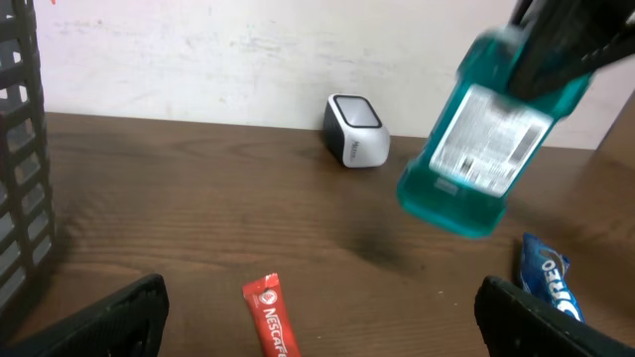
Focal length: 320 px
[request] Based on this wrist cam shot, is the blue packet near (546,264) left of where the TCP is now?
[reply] No.
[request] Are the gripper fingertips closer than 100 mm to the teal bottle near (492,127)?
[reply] No.
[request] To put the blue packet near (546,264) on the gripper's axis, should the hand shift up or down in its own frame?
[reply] It's down in the gripper's frame.
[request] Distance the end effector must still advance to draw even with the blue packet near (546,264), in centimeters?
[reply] Looks like 18.8 cm.
